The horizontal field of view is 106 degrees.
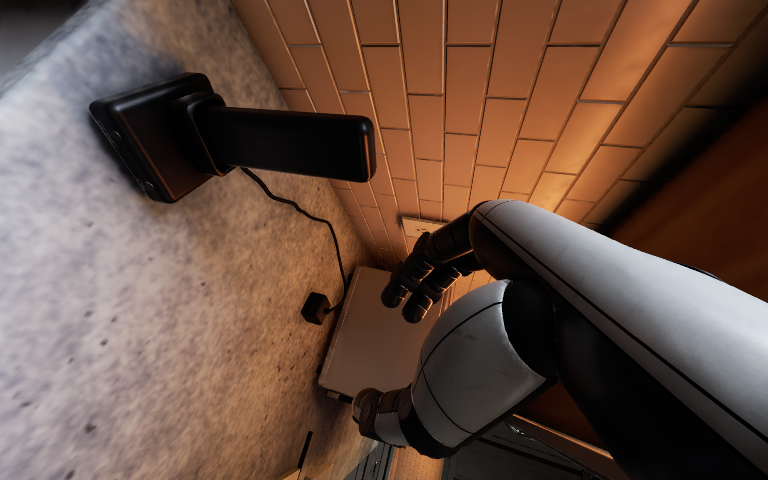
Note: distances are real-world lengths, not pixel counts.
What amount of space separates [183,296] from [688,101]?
49.4 centimetres

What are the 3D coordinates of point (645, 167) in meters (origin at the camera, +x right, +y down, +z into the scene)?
(0.288, -0.080, 0.322)

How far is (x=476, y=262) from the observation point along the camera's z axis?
8.24 inches

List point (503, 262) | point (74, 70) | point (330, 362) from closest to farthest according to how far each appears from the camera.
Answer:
point (503, 262)
point (74, 70)
point (330, 362)

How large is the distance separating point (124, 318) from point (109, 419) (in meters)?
0.086

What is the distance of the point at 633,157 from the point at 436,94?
0.223m

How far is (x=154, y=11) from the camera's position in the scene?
0.733 ft

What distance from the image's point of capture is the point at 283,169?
0.744 ft

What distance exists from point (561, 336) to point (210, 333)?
36.0 centimetres

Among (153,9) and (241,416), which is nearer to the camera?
(153,9)

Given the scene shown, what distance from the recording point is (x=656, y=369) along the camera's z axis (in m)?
0.061

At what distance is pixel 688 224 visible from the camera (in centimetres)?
28.2

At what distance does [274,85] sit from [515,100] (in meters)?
0.279

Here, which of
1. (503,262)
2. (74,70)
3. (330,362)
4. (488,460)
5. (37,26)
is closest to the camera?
(503,262)

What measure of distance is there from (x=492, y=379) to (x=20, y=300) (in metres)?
0.275

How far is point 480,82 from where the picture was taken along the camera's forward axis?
0.939 feet

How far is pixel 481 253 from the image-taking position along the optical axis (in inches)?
5.48

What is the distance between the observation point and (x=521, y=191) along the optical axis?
414 millimetres

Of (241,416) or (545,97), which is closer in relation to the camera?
(545,97)

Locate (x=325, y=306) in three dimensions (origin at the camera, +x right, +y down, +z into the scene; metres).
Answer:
(-0.107, 0.122, 0.535)

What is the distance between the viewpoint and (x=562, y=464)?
242.8cm

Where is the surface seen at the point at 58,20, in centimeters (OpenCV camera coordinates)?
(-31.0, -20.9, 27.9)

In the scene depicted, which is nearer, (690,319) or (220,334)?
(690,319)
